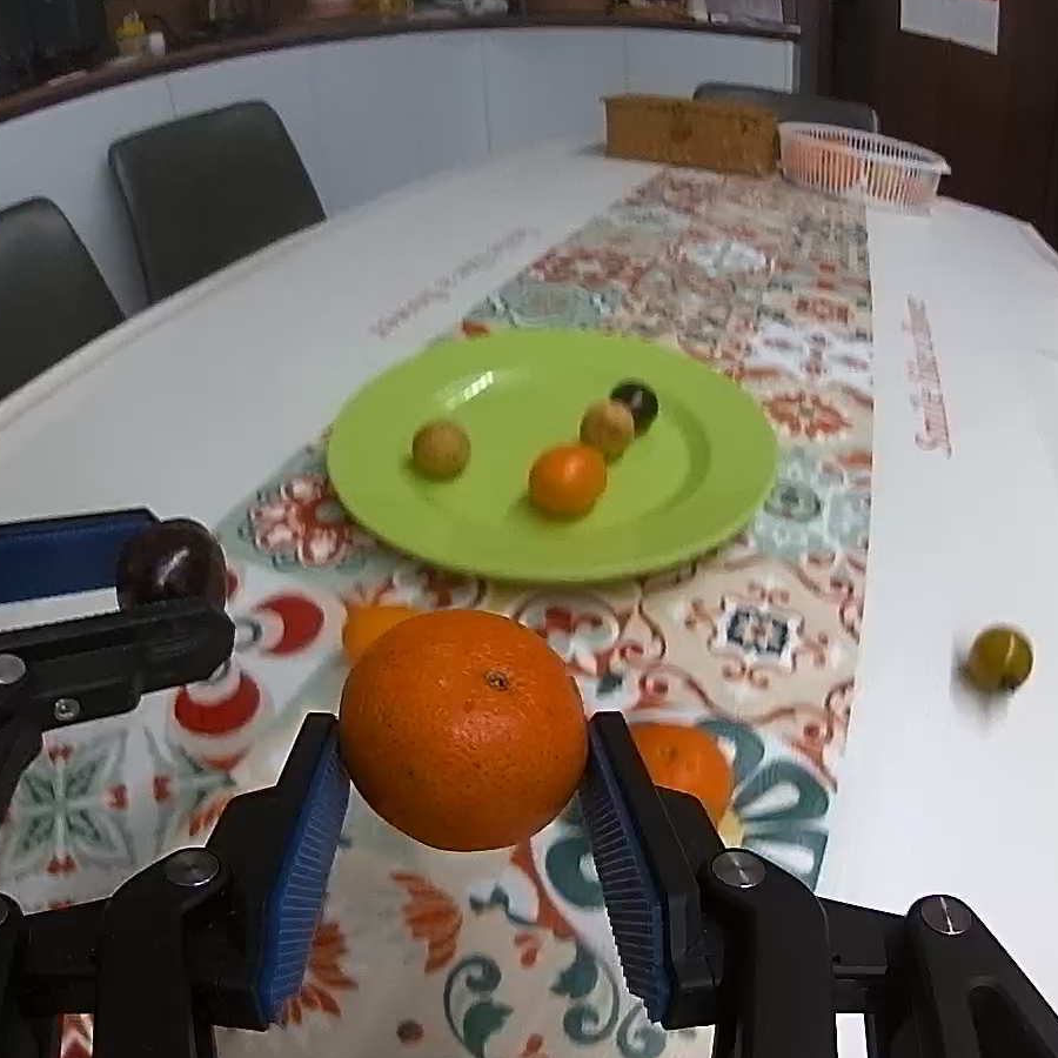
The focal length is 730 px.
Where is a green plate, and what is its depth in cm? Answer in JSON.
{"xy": [722, 480], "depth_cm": 31.4}
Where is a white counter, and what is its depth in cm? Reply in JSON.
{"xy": [336, 92], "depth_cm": 132.9}
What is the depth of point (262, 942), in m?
0.067
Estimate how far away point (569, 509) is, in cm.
30.6
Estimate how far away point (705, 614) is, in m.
0.273
